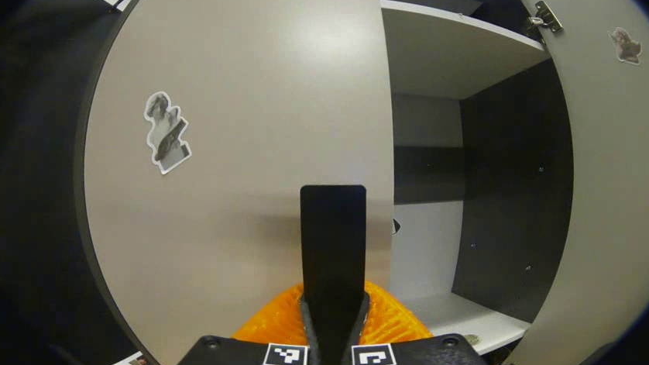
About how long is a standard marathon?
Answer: A standard marathon is about 42.2 kilometres, or 26.2 miles, long.
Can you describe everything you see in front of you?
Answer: A pale cabinet fills most of the view, with a grey-and-white cut-out sticker on the door at left and another on the door at right. Between the doors there are pale shelves and a dark side panel, with a metal hinge near the top. My gripper, with a black central piece, an orange part and two black-and-white square markers, is at the bottom.
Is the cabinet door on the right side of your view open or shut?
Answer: The door on the right is open.
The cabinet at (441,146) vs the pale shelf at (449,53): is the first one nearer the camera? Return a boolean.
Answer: False
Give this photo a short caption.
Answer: A gripper with an orange part reaches towards a pale cabinet decorated with stickers.
